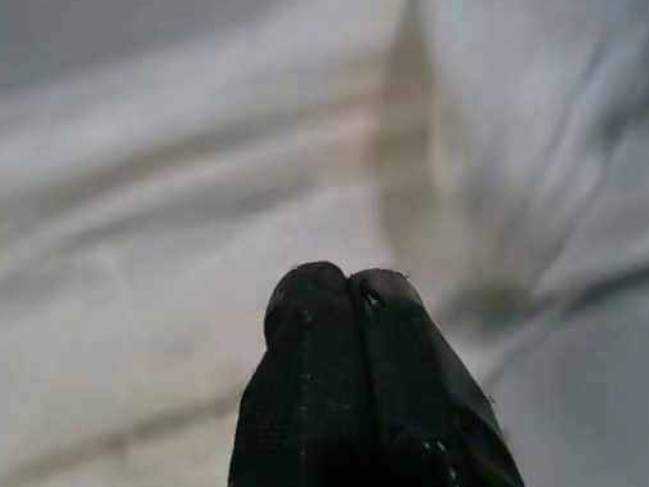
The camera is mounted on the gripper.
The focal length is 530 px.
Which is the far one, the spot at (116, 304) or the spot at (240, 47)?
The spot at (240, 47)

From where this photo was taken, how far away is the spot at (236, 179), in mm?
About 202 mm

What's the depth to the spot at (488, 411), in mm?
About 67 mm

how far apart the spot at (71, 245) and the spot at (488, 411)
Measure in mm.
About 183 mm

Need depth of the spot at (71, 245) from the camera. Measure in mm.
About 203 mm

